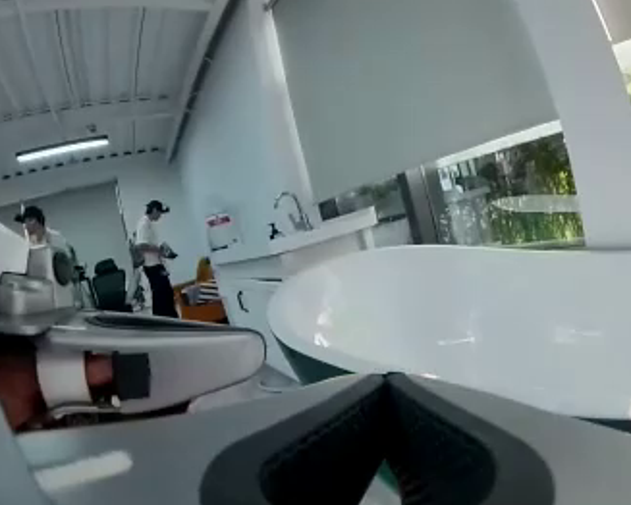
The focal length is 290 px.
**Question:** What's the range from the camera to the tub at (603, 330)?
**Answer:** Its depth is about 0.52m.

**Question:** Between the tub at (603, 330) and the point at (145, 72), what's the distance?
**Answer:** 4.32m or so.

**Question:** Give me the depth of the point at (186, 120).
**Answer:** 3.94m or so.

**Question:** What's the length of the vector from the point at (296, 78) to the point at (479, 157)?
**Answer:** The distance is about 1.36m.

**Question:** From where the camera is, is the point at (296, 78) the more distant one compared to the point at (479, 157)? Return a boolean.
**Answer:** True

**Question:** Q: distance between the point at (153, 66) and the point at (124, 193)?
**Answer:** Close to 2.75m.

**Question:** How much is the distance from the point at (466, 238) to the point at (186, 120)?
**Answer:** It's about 4.14m.

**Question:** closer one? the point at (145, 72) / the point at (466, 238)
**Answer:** Should be the point at (466, 238).

